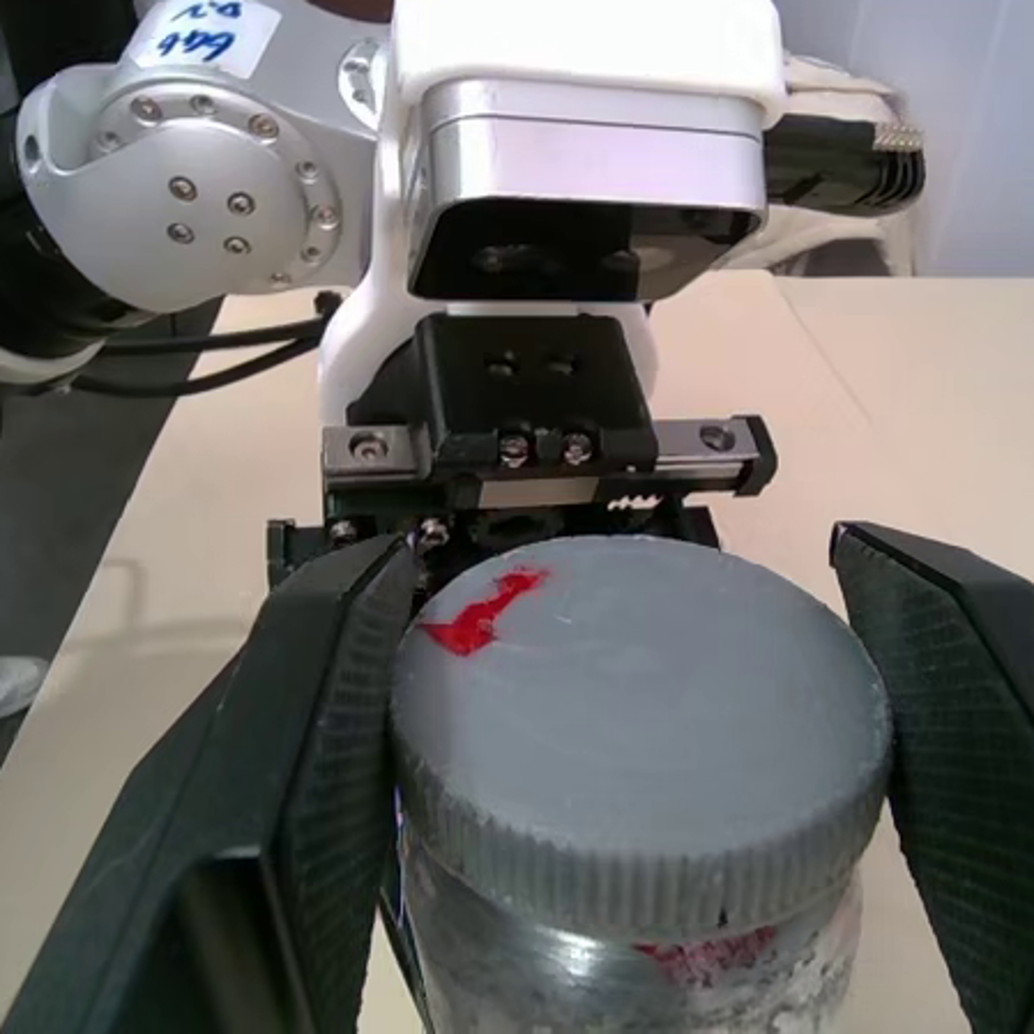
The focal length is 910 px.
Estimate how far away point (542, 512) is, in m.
0.157
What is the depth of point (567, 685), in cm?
8.3
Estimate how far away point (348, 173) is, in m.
0.199
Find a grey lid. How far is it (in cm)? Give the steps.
Location: (629, 724)
Edges: (397, 738), (887, 738)
Size in the image = 887 − 397 = 490 px
Real size ≈ 4.3 cm
Distance = focal length × real size / size in the image = 910 × 4.3 / 490 = 8.0 cm
